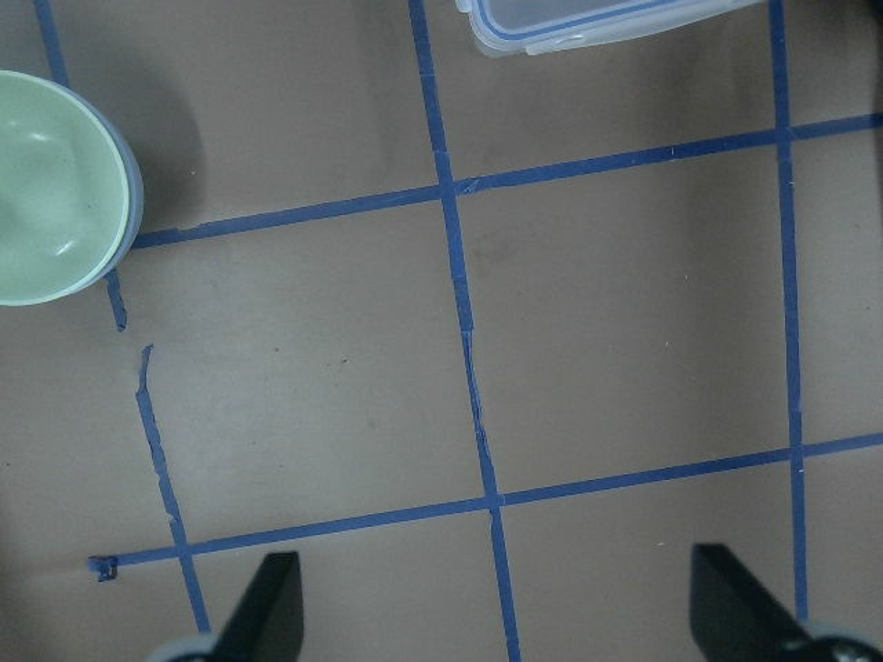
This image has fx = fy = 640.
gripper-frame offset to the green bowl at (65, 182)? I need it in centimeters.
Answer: left 27.0 / up 12.7 / forward 28.9
